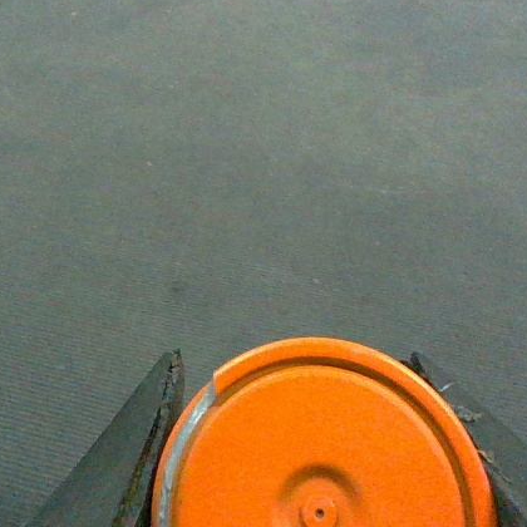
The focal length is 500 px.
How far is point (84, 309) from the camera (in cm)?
29.1
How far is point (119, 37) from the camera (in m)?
0.51
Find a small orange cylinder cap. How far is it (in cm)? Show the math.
Position in the image: (314, 432)
Endpoints: (172, 432), (466, 432)
Span in the image = 466 - 172 = 294 px
Actual span ≈ 4.0 cm
Depth = focal length × actual span / span in the image = 500 × 4.0 / 294 = 6.8 cm
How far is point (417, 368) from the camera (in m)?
0.08
